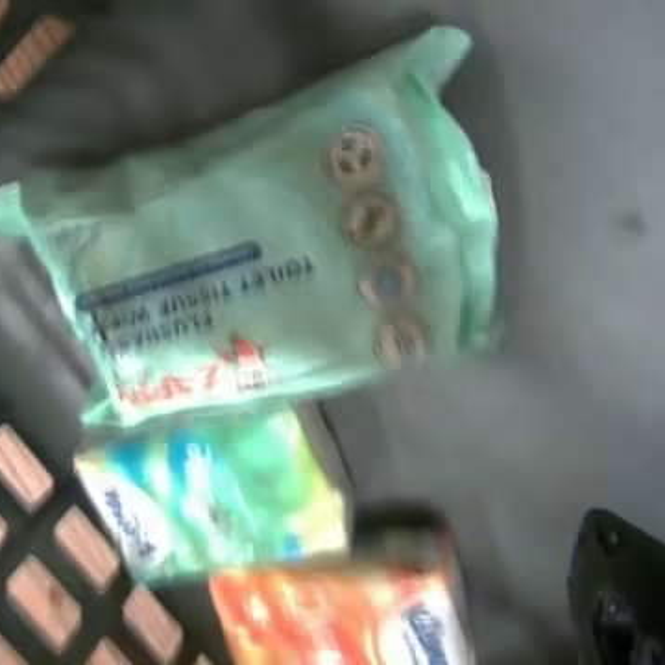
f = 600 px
What's the spacing between the jaw tips and the mint-green pack at (266,257) in mm?
~69 millimetres
